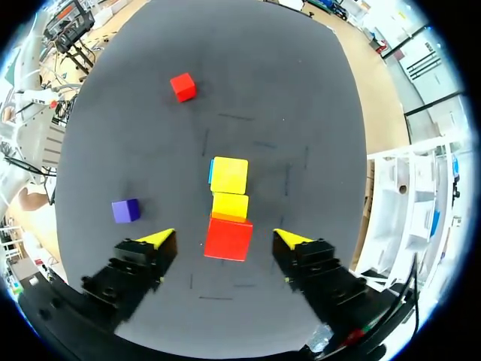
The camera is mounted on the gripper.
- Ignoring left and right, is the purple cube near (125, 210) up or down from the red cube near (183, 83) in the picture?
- down
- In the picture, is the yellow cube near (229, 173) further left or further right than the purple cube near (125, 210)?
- right
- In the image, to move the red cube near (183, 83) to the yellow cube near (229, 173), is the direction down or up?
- down
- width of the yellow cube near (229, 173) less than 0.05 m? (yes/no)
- yes
